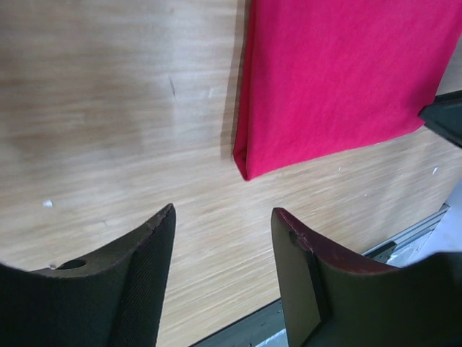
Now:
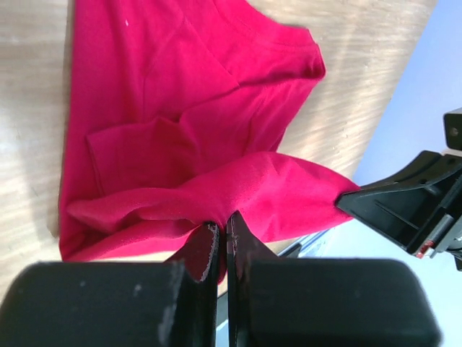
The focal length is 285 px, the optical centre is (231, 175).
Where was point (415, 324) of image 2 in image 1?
on the gripper
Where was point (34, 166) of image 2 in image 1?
[177, 52]
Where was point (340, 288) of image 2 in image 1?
on the gripper
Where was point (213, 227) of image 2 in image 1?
on the gripper
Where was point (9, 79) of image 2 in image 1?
out of view
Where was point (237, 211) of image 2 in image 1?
moved
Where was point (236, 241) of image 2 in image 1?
on the gripper
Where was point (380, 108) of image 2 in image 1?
out of view
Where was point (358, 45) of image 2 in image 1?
out of view
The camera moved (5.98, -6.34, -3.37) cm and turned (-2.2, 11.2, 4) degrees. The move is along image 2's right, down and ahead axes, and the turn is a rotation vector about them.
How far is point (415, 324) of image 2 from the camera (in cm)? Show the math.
Same point in image 1: it moves with the camera, so can't triangulate
Depth: about 2.9 cm
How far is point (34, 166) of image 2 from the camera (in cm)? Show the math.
Same point in image 1: (177, 52)
Lens distortion: small
Without the rotation = (177, 52) rotated by (2.2, -11.2, -4) degrees = (105, 37)
Disparity in y = 37 - 166 = -129 px
Pixels from centre = 37 - 175 = -138 px
Depth = (focal length * move down - pixels from centre * move ahead) / disparity = (285 * (-6.34) - (-138) * (-3.37)) / (-129) = (-1806.9 - 465.06) / (-129) = -2271.96 / (-129) = 17.6 cm
